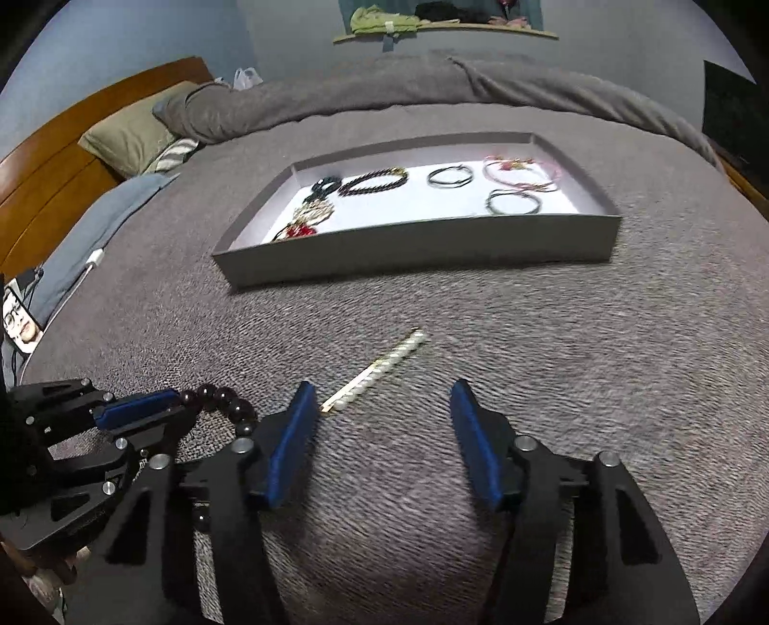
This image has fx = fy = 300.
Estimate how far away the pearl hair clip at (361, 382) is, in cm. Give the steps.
Physical size ≈ 6.3 cm
Edges: (324, 413), (423, 331)
Size in the image = sqrt((423 - 324)^2 + (413 - 331)^2) = 129 px
Distance = focal length * physical size / size in the image = 300 * 6.3 / 129 = 14.7 cm
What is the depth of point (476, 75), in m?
0.49
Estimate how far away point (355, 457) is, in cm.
11.2
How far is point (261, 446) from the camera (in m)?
0.08
